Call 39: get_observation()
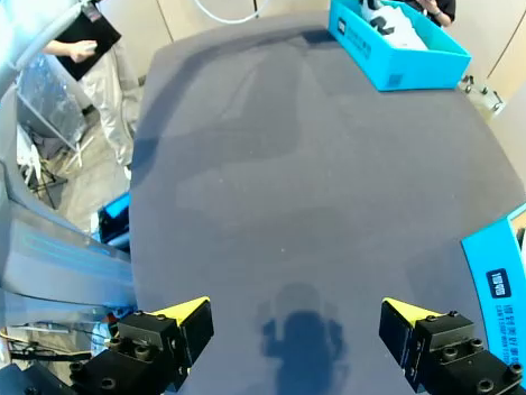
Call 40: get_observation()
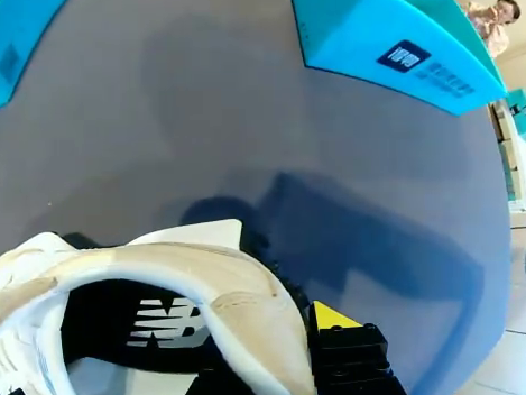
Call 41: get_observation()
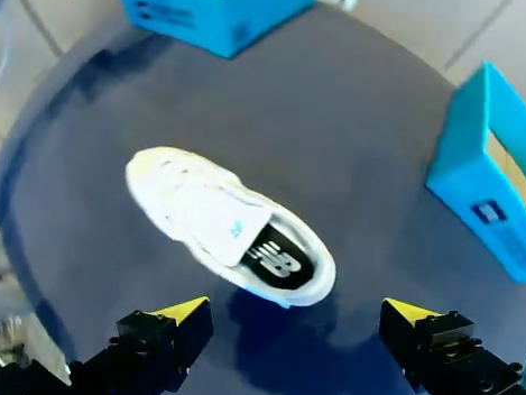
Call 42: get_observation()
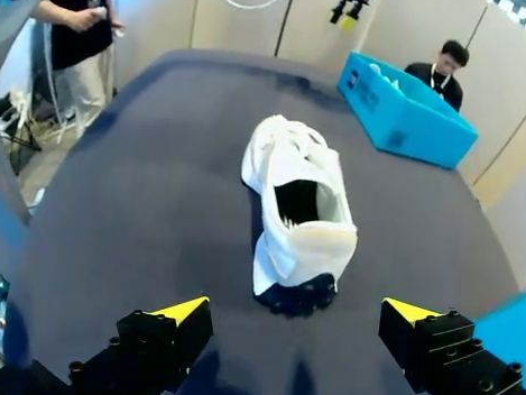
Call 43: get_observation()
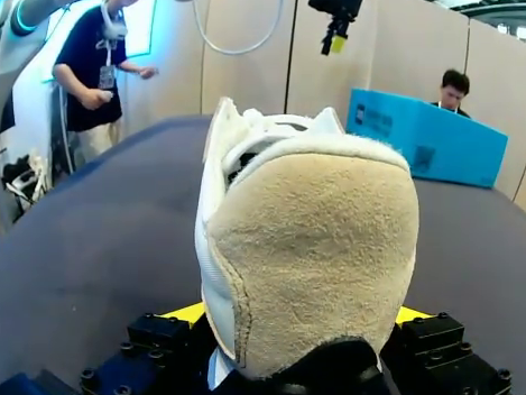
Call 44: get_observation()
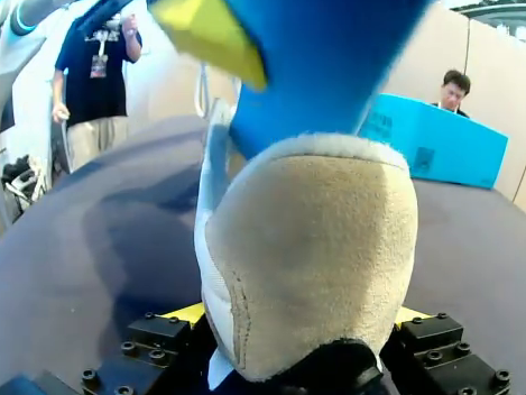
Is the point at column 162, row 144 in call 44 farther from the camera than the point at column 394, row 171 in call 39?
Yes
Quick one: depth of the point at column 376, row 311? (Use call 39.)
321mm
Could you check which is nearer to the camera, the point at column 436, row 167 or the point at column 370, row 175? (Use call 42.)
The point at column 370, row 175
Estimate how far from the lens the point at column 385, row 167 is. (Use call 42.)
441mm
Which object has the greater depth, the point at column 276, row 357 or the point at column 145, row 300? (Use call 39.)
The point at column 145, row 300
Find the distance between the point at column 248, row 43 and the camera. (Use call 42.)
1528mm
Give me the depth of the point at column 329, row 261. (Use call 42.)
175mm
